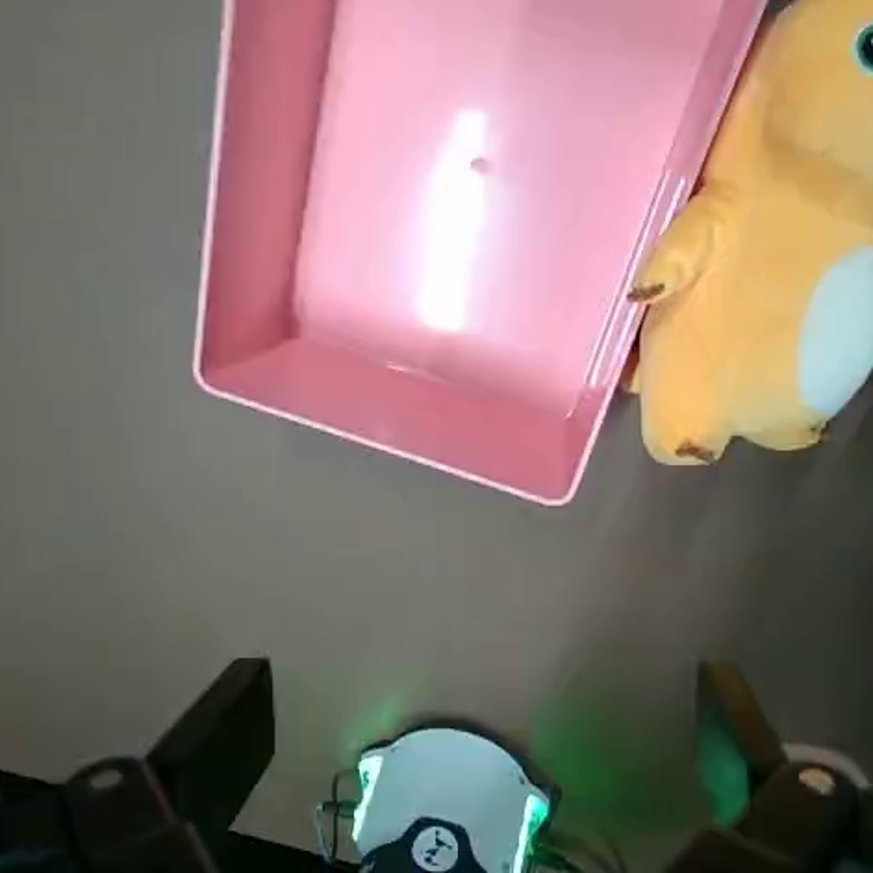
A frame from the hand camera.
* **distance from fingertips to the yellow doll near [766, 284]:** 254mm
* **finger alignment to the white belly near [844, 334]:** 158mm to the right, then 76mm up
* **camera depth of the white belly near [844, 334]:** 348mm
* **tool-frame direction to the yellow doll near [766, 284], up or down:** up
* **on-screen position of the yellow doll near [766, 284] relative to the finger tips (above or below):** above
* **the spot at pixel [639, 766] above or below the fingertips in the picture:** below
